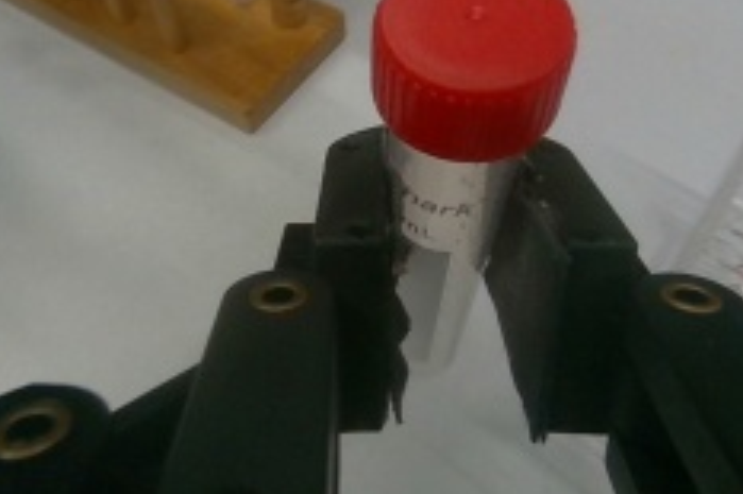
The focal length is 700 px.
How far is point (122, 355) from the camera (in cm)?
21.6
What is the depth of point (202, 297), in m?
0.229
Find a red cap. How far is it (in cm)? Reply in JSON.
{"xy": [473, 30], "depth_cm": 6.4}
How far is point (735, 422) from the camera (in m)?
0.054
